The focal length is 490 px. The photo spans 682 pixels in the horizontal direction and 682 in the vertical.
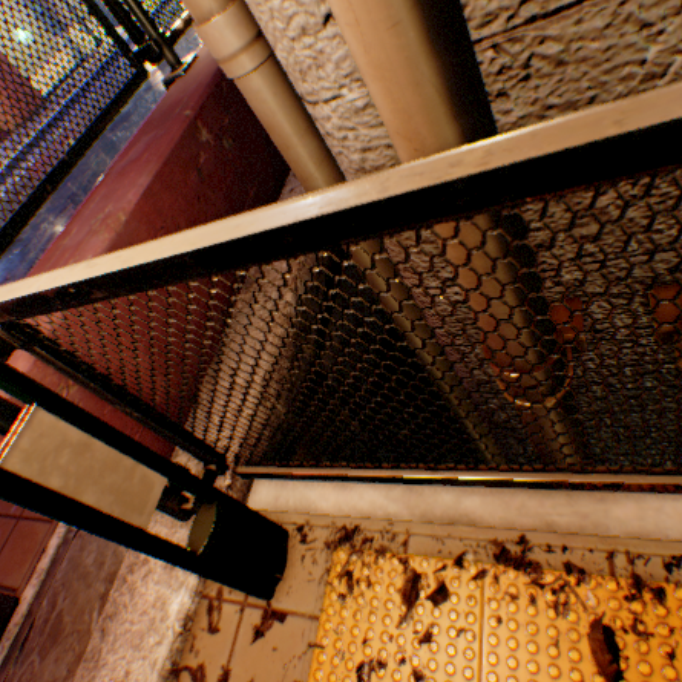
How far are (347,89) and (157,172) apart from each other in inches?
54.8

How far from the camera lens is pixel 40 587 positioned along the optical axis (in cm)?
251

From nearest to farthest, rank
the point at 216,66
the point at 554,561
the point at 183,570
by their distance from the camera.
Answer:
the point at 554,561 → the point at 183,570 → the point at 216,66

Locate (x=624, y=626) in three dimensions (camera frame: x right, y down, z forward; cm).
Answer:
(69, 69, 122)

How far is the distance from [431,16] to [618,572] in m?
1.36

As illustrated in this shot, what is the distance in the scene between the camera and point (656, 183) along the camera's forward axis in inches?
51.5

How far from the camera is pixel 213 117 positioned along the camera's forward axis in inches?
107

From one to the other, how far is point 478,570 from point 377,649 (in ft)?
1.21

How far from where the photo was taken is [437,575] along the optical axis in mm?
1484

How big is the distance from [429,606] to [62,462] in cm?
106

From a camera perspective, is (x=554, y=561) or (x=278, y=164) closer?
(x=554, y=561)

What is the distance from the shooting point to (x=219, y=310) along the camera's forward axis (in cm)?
260

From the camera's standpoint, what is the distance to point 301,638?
1576 millimetres

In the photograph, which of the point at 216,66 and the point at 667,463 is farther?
the point at 216,66

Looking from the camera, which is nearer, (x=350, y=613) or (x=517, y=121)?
(x=517, y=121)

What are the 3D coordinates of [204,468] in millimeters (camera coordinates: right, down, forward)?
(-551, 506, 1996)

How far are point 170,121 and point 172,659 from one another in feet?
8.15

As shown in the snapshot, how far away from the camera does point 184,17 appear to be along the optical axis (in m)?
3.51

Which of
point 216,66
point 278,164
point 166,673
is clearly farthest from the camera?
point 278,164

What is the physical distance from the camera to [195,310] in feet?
8.02

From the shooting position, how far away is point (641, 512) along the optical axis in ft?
4.67

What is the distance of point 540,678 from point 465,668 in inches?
7.3

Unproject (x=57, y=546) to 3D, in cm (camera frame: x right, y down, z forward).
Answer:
(-149, 107, 261)
